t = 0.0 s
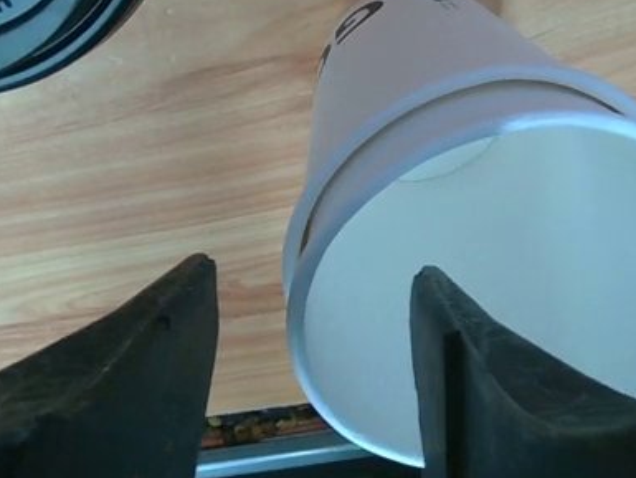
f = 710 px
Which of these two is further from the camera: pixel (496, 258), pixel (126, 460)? pixel (496, 258)
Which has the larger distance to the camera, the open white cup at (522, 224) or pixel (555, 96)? the open white cup at (522, 224)
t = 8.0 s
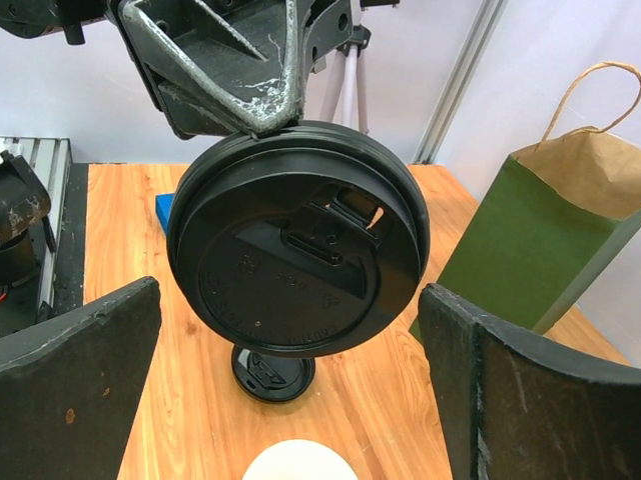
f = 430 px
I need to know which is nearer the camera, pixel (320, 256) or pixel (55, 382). pixel (55, 382)
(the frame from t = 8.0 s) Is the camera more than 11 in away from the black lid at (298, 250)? nope
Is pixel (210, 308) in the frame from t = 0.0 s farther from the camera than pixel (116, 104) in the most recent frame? nope
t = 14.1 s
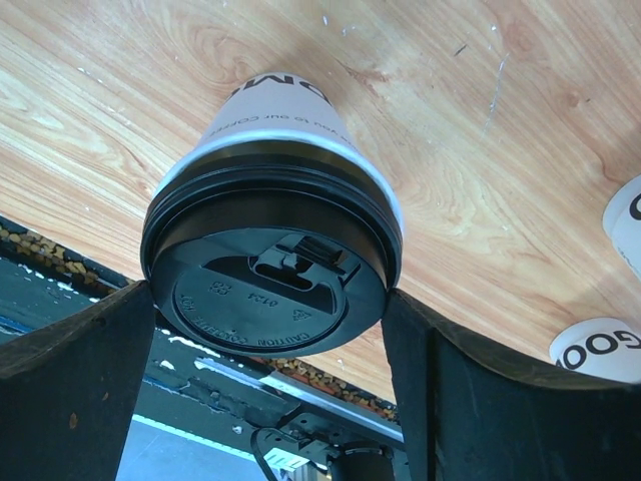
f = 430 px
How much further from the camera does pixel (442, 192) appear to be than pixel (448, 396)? 7.3 in
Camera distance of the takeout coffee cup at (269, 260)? 5.0 in
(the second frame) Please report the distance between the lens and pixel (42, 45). 23.6 in
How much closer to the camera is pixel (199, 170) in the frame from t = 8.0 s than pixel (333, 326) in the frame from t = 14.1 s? 0.9 in
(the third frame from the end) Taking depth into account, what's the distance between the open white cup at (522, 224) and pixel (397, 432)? 3.0 in
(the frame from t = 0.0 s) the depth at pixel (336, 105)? 6.2 in
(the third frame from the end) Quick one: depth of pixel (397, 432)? 6.1 in
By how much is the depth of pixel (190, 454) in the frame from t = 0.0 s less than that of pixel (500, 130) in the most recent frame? 4.7 in
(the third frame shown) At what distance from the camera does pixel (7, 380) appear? 2.6 in
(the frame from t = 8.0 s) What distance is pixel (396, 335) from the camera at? 22.1 in
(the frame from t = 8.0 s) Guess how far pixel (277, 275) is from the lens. 5.4 in
